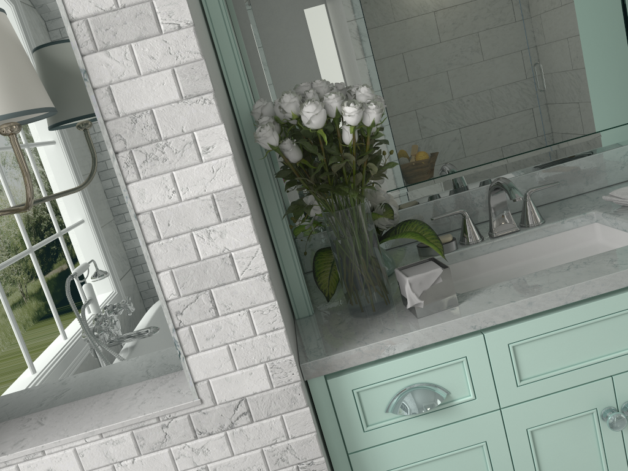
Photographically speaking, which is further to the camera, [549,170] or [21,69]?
[549,170]

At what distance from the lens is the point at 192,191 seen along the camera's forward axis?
115 cm

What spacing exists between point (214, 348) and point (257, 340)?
0.10 meters

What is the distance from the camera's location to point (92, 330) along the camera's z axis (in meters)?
1.37

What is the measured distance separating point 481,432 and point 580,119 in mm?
1226

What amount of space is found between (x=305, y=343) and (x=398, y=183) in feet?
2.62

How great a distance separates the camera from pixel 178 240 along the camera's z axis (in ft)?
3.81

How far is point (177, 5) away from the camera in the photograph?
3.54ft

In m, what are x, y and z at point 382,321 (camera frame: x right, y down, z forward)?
(0.18, 0.28, 1.42)

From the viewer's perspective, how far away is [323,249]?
5.61 feet

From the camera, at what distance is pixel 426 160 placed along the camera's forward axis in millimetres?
1984

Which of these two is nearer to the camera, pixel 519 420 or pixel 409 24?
pixel 519 420

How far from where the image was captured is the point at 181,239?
116cm

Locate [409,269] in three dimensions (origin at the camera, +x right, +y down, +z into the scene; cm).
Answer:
(25, 15, 145)

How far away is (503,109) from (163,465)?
5.20 feet

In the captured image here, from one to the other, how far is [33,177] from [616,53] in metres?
1.95

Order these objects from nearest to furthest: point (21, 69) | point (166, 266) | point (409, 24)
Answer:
point (21, 69), point (166, 266), point (409, 24)

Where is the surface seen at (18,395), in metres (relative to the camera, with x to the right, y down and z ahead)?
(-0.75, 0.47, 1.38)

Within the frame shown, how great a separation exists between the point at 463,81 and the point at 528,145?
34 centimetres

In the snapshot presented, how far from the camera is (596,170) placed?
6.65 ft

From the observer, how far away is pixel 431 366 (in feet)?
4.40

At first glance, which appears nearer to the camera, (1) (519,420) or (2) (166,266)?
(2) (166,266)

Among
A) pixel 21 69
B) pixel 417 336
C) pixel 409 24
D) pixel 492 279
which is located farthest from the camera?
pixel 409 24
